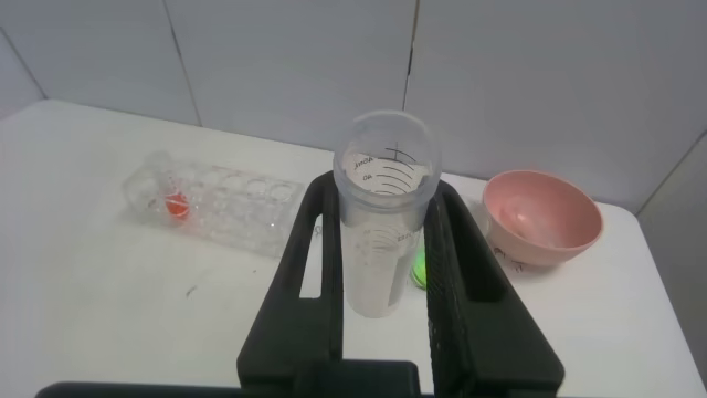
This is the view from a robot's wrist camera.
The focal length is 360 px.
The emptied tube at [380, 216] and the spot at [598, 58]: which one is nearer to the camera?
The emptied tube at [380, 216]

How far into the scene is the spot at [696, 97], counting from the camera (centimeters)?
Around 44.7 centimeters

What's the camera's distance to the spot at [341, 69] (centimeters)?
Around 55.5 centimeters

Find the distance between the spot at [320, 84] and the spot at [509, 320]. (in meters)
Around 0.561 meters

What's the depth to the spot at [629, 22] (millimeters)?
Around 415 millimeters

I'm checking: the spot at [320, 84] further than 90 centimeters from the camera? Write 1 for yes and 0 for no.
0

